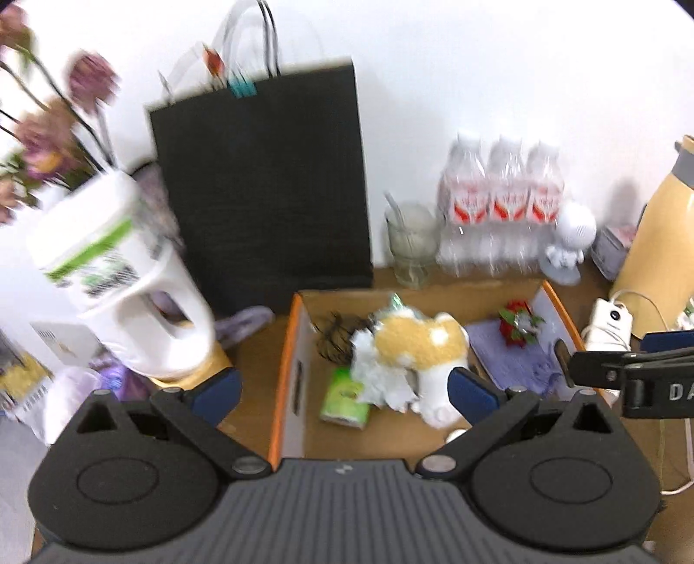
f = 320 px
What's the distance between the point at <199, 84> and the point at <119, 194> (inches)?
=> 7.7 inches.
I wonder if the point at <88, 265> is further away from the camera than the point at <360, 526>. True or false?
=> True.
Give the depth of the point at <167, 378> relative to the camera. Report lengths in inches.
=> 12.1 inches.
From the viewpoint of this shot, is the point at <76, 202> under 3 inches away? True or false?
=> False.
